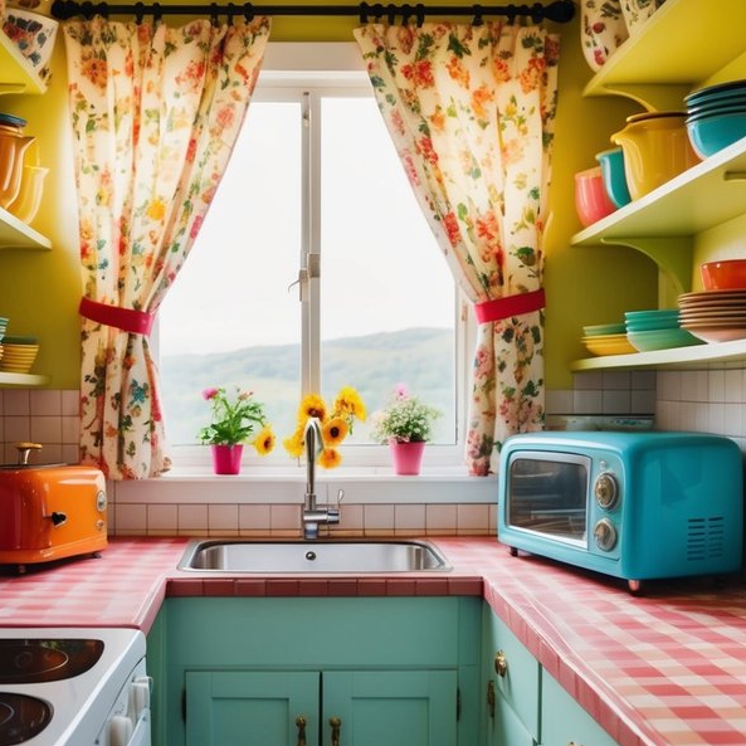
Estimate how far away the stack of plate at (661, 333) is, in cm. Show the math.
Edge pixels: (630, 343), (693, 336)
Physical size ≈ 13.9 cm
Size in pixels = sqrt((693 - 630)^2 + (343 - 336)^2) = 63 px
Focal length ≈ 980 px
Distance from the camera = focal length * physical size / size in pixels = 980 * 13.9 / 63 = 216.2 cm
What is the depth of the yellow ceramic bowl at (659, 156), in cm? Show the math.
Edge pixels: (642, 113), (664, 185)
Physical size ≈ 16.5 cm
Size in pixels = sqrt((664 - 642)^2 + (185 - 113)^2) = 75 px
Distance from the camera = focal length * physical size / size in pixels = 980 * 16.5 / 75 = 215.6 cm
